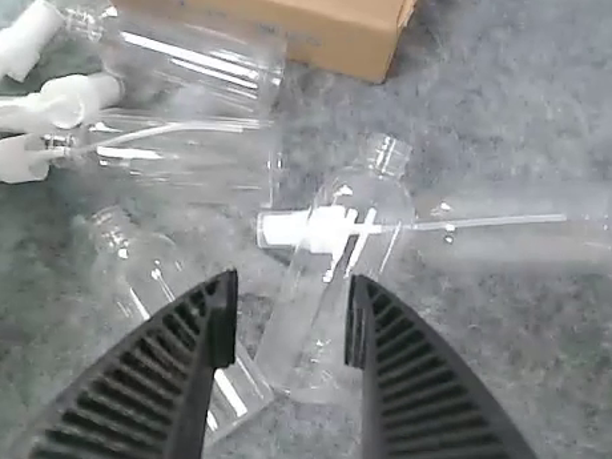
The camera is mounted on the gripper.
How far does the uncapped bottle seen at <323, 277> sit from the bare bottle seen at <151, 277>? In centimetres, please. 8.4 cm
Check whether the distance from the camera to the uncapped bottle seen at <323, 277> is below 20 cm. No
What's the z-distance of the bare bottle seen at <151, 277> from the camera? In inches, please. 11.5 in from the camera.
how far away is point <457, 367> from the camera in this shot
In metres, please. 0.105 m, roughly.
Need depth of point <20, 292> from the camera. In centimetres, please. The camera is 29.5 cm from point <20, 292>.
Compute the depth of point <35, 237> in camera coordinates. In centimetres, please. 30.0 cm.
